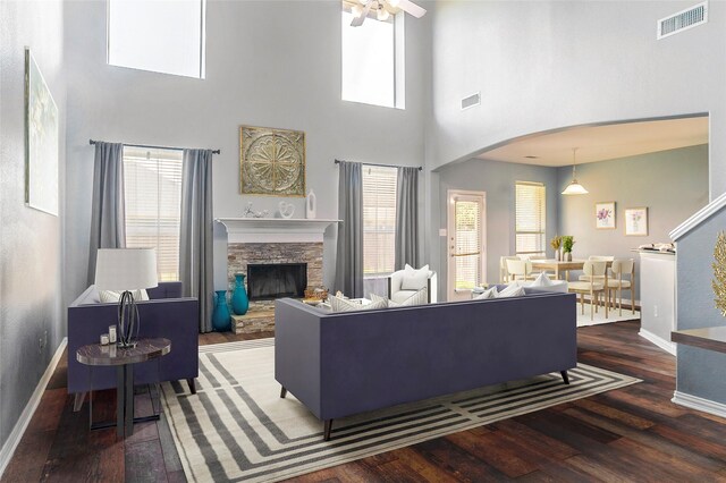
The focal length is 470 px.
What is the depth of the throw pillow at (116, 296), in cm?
367.6
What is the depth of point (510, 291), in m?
3.850
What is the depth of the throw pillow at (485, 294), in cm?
375.8
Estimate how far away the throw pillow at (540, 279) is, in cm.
423.4
